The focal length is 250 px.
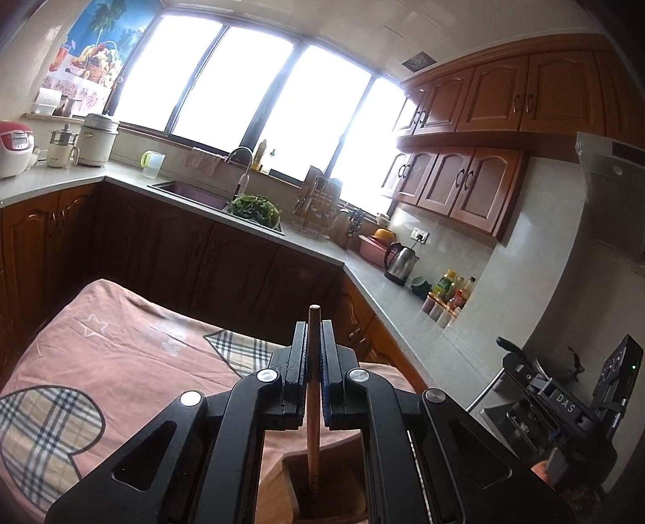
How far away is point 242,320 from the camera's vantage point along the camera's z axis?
139.4 cm

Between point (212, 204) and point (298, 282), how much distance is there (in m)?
0.70

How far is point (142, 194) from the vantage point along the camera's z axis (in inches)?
40.29

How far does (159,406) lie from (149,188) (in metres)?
1.17

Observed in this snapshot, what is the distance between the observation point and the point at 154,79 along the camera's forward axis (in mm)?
1324

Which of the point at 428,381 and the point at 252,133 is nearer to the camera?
the point at 428,381

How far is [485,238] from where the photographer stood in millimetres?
1035

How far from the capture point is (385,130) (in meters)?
1.83

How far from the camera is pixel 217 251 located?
3.997 feet

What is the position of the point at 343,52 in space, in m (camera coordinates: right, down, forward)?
(0.270, -1.741, 1.481)

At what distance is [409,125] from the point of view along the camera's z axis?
1420mm

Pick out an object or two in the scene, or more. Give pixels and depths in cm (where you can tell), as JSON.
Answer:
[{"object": "sink", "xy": [190, 194]}, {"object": "cloth-covered table", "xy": [121, 363], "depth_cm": 28.7}, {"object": "kettle", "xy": [399, 262], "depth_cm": 145.5}, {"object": "wooden holder", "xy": [323, 484]}, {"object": "counter", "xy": [383, 290]}]

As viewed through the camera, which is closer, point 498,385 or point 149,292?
point 498,385

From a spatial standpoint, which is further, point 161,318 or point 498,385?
point 498,385

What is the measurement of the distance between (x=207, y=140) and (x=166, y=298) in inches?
48.59

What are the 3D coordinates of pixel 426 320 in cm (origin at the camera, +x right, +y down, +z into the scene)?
(52.7, 25.3, 102.7)

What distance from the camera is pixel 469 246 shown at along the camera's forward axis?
120.7 centimetres

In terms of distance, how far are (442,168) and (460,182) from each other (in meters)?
0.22
